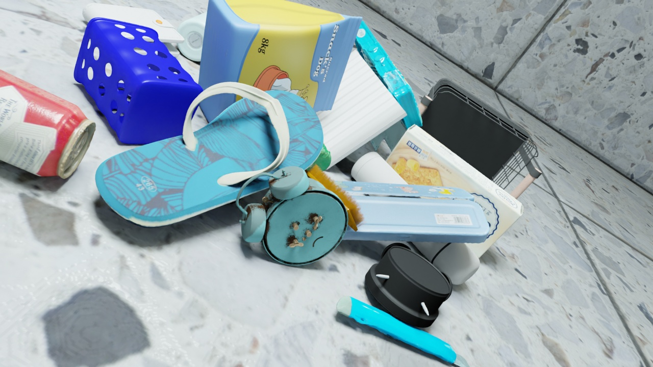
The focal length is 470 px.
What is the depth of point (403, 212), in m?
0.57
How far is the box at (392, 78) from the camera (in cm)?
83.5
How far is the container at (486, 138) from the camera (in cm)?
86.7
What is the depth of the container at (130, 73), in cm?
51.4
